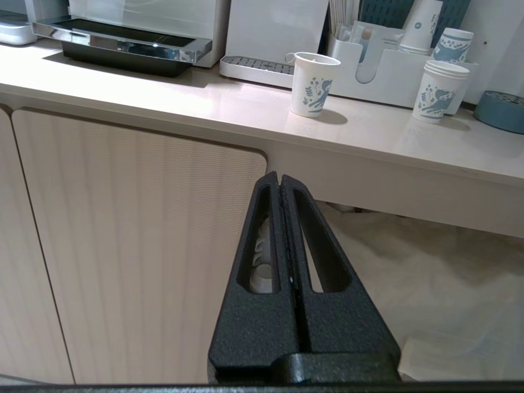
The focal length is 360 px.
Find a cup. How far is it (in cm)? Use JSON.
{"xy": [315, 66], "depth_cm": 54.1}
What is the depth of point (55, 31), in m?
0.633
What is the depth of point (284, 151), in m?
0.544
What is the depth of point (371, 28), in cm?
65.2
